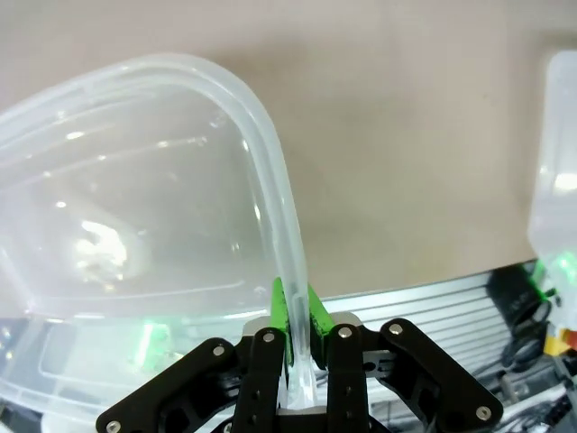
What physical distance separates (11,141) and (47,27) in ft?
0.28

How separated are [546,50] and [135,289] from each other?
36.5cm

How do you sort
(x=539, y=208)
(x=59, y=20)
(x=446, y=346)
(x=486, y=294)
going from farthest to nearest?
(x=446, y=346)
(x=486, y=294)
(x=539, y=208)
(x=59, y=20)

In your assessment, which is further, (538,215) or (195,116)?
(538,215)

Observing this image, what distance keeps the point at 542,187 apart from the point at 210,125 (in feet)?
0.86

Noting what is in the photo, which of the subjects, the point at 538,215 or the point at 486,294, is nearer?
the point at 538,215

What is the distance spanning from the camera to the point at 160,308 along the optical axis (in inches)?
9.85

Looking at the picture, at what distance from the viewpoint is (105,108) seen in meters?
0.17

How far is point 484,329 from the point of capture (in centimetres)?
52.8

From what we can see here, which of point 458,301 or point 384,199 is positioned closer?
point 384,199

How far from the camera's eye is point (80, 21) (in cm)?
14.7

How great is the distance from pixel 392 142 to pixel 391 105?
0.02 m

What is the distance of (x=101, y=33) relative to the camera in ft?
0.50

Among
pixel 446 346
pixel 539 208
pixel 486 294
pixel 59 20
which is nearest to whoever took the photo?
pixel 59 20

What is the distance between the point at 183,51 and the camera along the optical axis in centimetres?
16.5

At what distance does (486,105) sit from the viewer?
18.3 cm

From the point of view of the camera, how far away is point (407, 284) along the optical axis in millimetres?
264

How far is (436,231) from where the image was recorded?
23.6 cm

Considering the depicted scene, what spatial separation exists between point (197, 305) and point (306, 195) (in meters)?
0.12

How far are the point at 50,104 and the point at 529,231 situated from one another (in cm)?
39.6

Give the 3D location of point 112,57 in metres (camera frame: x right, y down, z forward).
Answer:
(-0.108, -0.102, 0.162)

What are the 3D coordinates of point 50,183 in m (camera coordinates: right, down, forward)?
(-0.173, -0.029, 0.192)

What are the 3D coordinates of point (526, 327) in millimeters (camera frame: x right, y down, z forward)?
(363, 159, 392)
